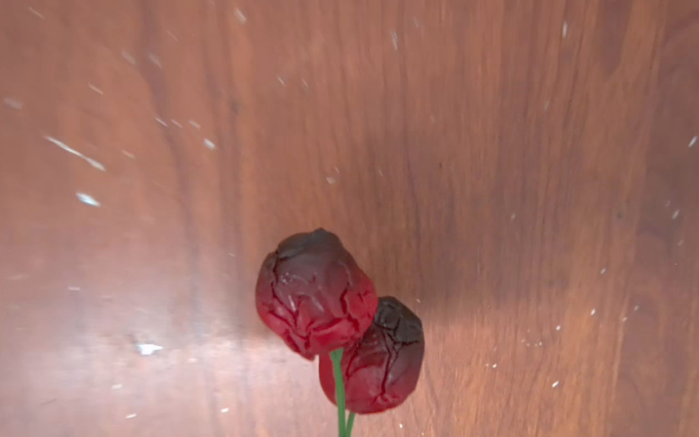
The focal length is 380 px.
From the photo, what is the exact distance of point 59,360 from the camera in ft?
0.46

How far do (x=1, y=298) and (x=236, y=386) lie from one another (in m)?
0.09

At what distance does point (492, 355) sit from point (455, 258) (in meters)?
0.05

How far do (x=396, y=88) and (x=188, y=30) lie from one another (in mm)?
75

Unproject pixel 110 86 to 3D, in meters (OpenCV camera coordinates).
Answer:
(-0.083, -0.042, 0.134)

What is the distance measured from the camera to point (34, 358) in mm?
139

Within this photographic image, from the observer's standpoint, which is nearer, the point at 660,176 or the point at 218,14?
the point at 218,14

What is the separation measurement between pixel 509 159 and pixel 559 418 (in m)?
0.12

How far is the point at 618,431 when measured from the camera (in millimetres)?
177

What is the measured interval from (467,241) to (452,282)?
17 mm

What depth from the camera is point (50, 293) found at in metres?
0.14

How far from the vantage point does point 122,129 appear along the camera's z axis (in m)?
0.14

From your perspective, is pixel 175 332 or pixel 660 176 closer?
pixel 175 332

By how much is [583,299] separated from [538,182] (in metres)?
0.06

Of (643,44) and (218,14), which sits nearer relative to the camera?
(218,14)

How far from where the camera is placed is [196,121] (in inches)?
5.46

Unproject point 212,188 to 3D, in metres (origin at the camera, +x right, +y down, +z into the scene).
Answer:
(-0.051, -0.010, 0.142)

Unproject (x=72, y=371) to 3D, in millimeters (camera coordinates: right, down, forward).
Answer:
(-107, 56, 141)

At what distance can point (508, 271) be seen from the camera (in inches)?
6.31

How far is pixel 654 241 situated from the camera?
0.17 metres

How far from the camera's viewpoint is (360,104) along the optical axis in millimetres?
145
